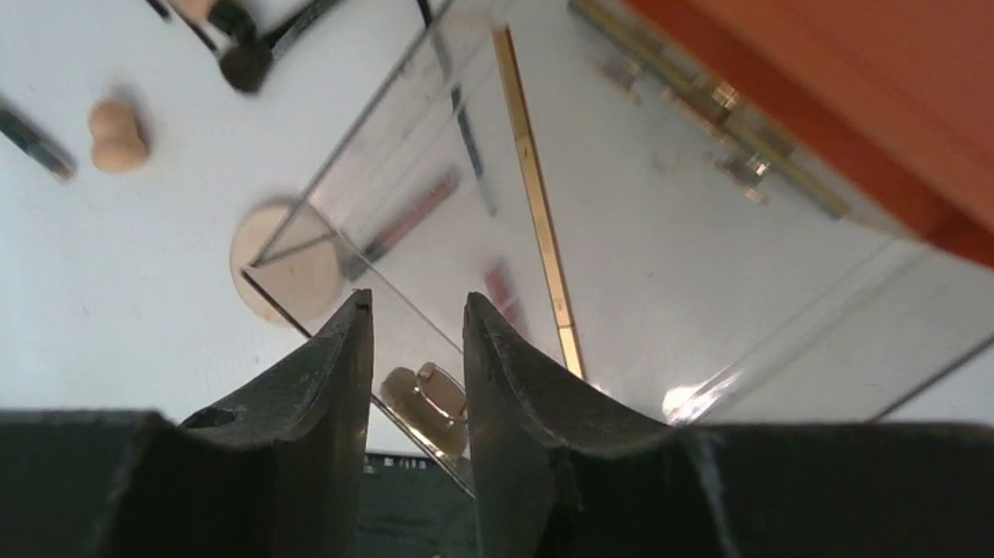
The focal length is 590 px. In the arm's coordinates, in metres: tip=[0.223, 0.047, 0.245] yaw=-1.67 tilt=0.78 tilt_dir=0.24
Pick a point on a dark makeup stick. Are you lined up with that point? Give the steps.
Dark makeup stick: pixel (244, 62)
Spot straight below the gripper: (535, 199)
Gap right in the picture ~ -0.199 m
Gap up in the picture ~ 0.089 m
Picture right, in the arm's axes = (cos(yaw), sin(yaw)) = (cos(-1.67), sin(-1.67)) = (-0.099, -0.995)
Picture up, in the arm's axes = (-sin(yaw), cos(yaw)) = (0.995, -0.099)
Move = gap right * picture right + gap up * picture up = -0.199 * (-0.099, -0.995) + 0.089 * (0.995, -0.099) = (0.108, 0.189) m
Goal = tip + move = (0.223, 0.047) + (0.108, 0.189) = (0.331, 0.236) m
Length of the move = sqrt(0.108**2 + 0.189**2) = 0.218 m
Lined up (within 0.02 m)? 0.218 >= 0.02, so no
